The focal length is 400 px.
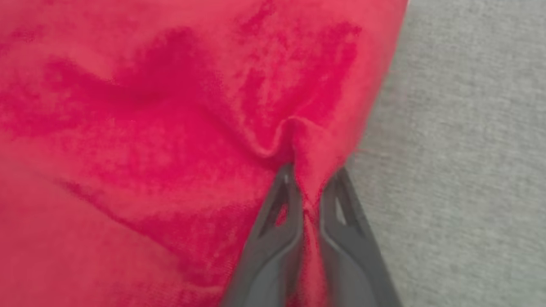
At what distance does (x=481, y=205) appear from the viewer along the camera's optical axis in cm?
11.9

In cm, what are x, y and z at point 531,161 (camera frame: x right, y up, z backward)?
(8.3, -0.3, -12.4)

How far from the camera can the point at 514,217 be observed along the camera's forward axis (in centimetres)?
11.6

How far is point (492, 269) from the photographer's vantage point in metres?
0.110

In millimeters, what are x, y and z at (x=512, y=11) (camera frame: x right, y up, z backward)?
(100, 59, -158)

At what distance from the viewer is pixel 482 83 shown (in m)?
0.141

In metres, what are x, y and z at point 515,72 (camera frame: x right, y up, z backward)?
(0.090, 0.030, -0.142)

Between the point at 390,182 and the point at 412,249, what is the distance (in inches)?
0.86

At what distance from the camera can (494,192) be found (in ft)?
0.397

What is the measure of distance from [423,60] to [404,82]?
0.014 meters

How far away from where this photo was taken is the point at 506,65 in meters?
0.144

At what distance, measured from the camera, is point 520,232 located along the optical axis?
11.4 centimetres

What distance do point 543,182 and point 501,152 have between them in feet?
0.050

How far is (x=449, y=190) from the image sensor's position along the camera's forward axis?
12.3cm

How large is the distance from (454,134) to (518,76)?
3.7cm

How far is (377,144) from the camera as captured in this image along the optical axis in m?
0.135

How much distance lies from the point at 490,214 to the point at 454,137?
0.091 feet

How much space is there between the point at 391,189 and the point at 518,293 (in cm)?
4.5
